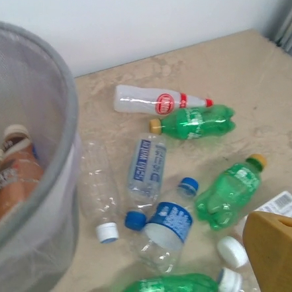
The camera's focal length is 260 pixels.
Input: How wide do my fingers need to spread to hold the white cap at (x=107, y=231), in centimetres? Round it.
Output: The white cap at (x=107, y=231): about 3 centimetres.
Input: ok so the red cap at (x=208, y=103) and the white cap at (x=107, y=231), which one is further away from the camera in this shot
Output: My answer is the red cap.
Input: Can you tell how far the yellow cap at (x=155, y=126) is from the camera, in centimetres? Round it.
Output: I'd estimate 48 centimetres.
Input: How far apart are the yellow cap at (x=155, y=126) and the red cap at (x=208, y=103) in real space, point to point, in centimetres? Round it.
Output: Looks like 14 centimetres.
